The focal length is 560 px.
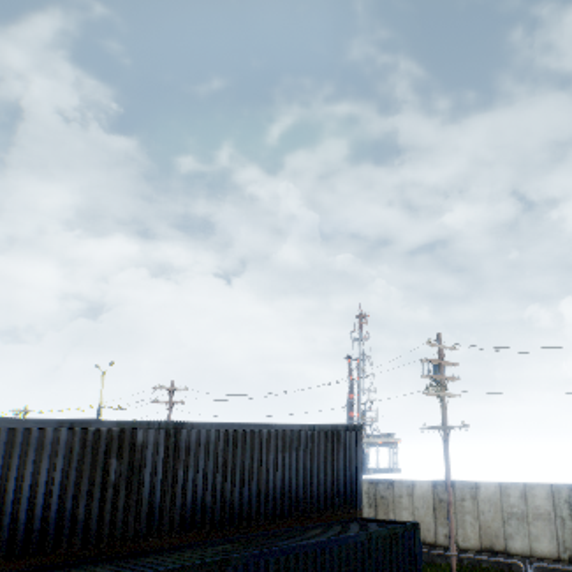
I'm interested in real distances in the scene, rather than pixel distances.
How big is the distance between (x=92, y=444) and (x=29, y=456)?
1.32m

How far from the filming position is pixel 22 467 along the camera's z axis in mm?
12996

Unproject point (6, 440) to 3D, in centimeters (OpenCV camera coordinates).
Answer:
(-568, 324, 1289)

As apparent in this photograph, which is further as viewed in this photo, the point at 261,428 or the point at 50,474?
the point at 261,428

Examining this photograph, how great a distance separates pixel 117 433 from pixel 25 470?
79.8 inches

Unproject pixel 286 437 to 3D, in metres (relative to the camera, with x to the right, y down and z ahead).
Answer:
(0.15, 4.67, 17.59)

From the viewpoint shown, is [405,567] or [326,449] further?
[326,449]

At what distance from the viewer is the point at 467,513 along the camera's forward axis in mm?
25057

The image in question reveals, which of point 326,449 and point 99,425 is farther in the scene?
point 326,449

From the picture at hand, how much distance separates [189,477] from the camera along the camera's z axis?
1531 cm

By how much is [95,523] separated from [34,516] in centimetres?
135

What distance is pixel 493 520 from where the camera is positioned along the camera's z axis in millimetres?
24000

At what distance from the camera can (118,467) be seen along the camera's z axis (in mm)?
14259

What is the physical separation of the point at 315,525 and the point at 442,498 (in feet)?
36.9

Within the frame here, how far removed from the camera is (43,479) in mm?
13184

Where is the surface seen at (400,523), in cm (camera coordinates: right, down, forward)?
(368, 744, 1735)

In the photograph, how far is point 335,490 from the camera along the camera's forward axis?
1844cm

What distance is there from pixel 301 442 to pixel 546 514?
12096 millimetres

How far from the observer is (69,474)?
13.5 m

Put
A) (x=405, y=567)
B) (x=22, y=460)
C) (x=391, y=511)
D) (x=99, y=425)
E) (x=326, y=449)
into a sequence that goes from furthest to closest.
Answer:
(x=391, y=511) → (x=326, y=449) → (x=405, y=567) → (x=99, y=425) → (x=22, y=460)

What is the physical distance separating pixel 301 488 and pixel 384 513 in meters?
13.2

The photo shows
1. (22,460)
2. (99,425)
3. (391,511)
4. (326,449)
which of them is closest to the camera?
(22,460)

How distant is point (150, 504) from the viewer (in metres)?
14.6
